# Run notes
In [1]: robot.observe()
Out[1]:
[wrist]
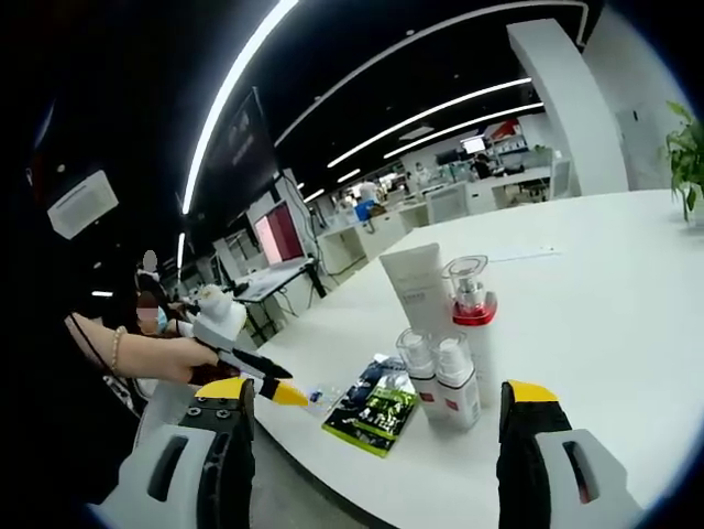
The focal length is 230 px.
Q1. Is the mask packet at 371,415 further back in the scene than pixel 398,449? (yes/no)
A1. Yes

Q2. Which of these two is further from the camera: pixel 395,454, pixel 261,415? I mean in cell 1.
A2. Pixel 261,415

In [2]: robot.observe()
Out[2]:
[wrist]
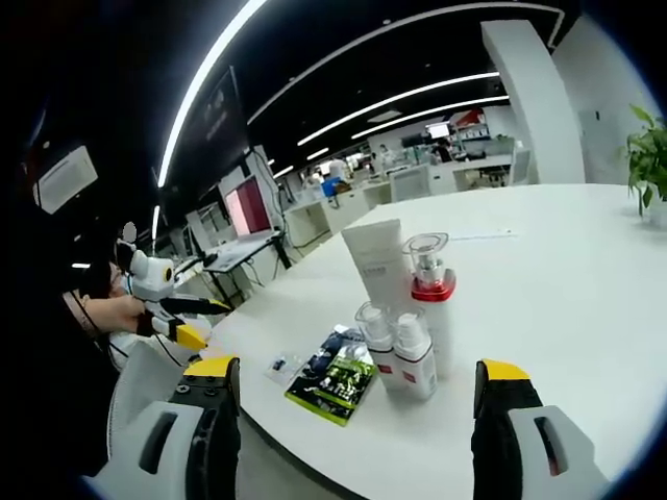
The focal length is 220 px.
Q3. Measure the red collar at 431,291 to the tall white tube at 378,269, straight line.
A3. ~56 mm

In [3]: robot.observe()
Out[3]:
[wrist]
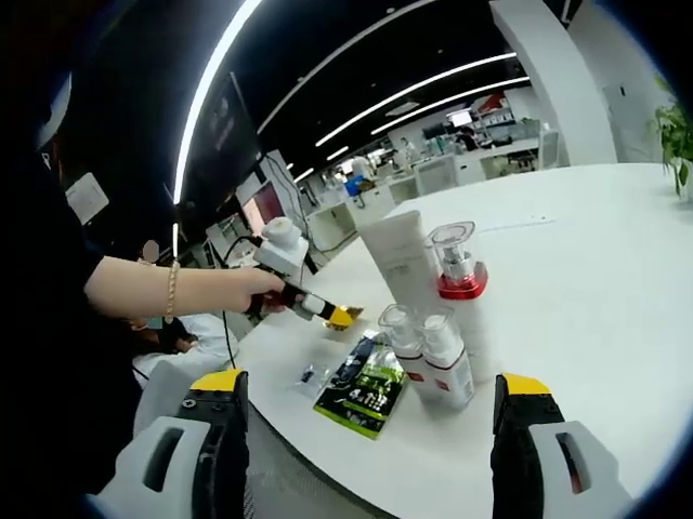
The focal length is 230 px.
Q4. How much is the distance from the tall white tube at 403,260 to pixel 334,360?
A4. ~236 mm

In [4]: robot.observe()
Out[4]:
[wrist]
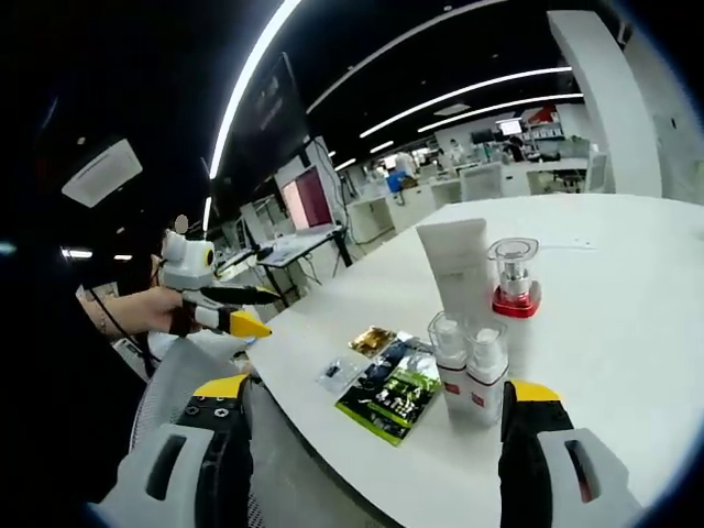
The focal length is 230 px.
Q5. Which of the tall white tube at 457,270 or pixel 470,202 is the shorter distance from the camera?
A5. The tall white tube at 457,270

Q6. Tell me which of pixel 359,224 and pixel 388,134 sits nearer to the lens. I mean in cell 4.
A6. Pixel 359,224

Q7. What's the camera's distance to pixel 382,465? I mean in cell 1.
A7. ~188 mm

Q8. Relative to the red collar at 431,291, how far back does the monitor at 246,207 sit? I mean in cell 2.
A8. ~656 mm

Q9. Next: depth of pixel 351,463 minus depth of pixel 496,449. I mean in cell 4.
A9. ~43 mm

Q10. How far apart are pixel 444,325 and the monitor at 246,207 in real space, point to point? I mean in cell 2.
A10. ~874 mm

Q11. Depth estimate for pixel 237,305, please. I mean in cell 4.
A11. ~331 mm

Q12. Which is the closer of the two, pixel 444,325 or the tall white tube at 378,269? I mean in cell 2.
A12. Pixel 444,325

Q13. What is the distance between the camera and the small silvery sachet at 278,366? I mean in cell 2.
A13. ~331 mm

